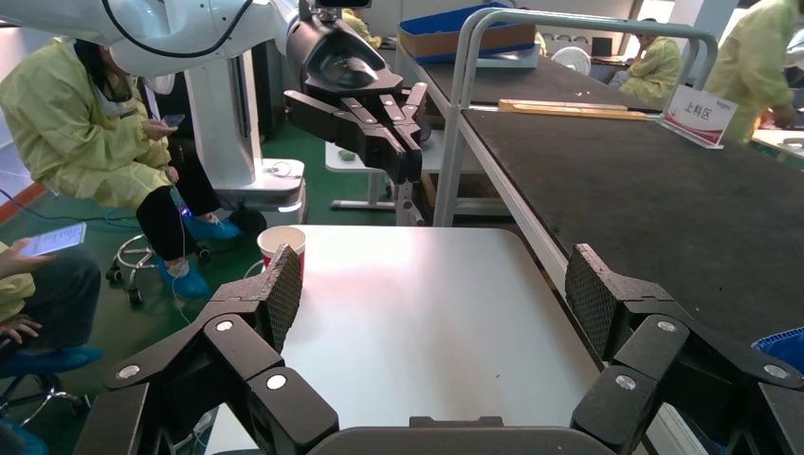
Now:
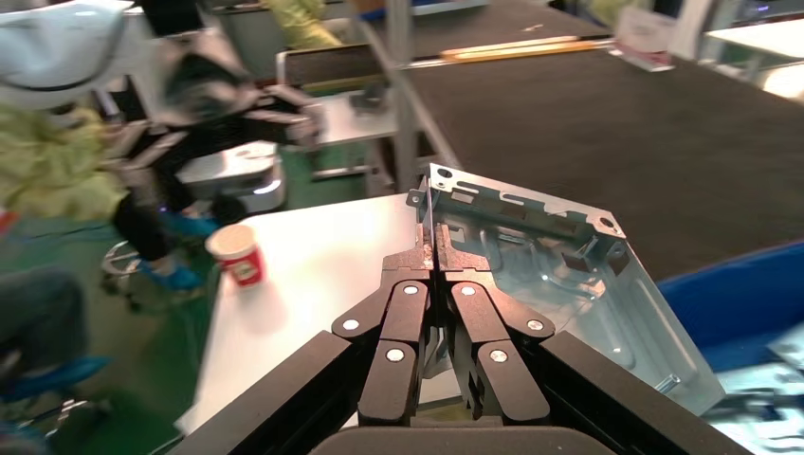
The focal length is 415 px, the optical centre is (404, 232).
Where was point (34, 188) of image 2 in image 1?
[72, 166]
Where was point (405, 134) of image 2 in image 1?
[447, 173]
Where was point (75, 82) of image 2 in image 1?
[191, 53]
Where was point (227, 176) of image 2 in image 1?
[253, 189]
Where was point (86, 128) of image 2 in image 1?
[135, 117]
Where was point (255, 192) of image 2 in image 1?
[278, 209]
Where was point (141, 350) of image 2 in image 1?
[134, 348]
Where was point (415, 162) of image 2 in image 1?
[454, 202]
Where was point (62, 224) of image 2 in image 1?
[82, 209]
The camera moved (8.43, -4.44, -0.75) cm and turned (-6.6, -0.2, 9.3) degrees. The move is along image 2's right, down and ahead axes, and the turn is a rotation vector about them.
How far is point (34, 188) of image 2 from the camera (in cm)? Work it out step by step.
Same point in image 1: (72, 166)
Lens distortion: small
Without the rotation = (72, 166) rotated by (6.6, 0.2, -9.3) degrees = (58, 172)
Shift in x = 58 - 34 = 24 px
Pixels from centre = 58 - 404 = -346 px
Depth = (focal length · move right - pixels from centre · move ahead) / shift = (415 · 8.43 - (-346) · (-0.75)) / 24 = (3498.45 - 259.5) / 24 = 3238.95 / 24 = 135.0 cm
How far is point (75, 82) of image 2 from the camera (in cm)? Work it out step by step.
Same point in image 1: (191, 53)
Lens distortion: small
Without the rotation = (191, 53) rotated by (6.6, 0.2, -9.3) degrees = (150, 33)
Shift in x = 150 - 75 = 75 px
Pixels from centre = 150 - 404 = -254 px
Depth = (focal length · move right - pixels from centre · move ahead) / shift = (415 · 8.43 - (-254) · (-0.75)) / 75 = (3498.45 - 190.5) / 75 = 3307.95 / 75 = 44.1 cm
